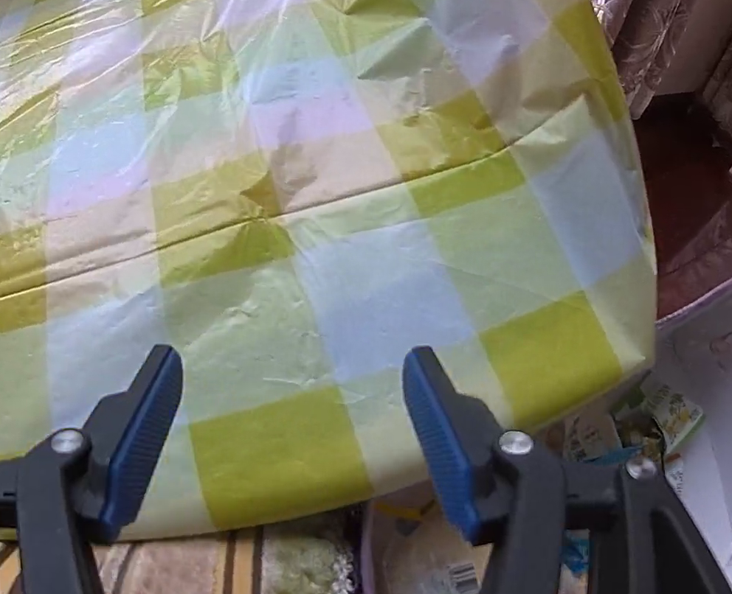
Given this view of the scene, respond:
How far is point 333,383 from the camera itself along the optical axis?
160 mm

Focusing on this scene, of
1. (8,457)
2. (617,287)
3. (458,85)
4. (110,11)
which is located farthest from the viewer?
(110,11)

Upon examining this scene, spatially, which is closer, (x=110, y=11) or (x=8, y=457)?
(x=8, y=457)

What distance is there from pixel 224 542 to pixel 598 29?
0.266 m

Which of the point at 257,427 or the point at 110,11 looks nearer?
the point at 257,427

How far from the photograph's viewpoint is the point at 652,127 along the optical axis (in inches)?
46.90

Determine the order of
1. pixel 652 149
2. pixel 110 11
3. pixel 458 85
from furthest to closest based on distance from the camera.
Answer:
pixel 652 149 > pixel 110 11 > pixel 458 85

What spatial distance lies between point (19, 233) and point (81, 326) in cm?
6.8

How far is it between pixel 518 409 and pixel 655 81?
1.110 meters

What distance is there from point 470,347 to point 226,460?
0.097 meters

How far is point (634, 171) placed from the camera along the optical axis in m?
0.176

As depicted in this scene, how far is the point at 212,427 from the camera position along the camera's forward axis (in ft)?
0.490

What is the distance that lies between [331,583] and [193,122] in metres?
0.218

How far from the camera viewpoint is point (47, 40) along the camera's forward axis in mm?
236

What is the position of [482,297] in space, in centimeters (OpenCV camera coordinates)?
(4.7, 0.1, 17.9)

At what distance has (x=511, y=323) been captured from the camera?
6.89 inches

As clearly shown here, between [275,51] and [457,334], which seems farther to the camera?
[275,51]

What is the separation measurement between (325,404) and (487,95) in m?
0.162

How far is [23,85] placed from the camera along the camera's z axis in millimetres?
214

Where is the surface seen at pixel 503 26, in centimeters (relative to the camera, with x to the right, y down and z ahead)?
(7.3, -12.9, 18.9)

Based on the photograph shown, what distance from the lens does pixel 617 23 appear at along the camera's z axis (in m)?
0.713

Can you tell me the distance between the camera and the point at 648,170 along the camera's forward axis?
112.5 centimetres

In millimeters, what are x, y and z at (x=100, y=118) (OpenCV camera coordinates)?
(-144, -97, 204)
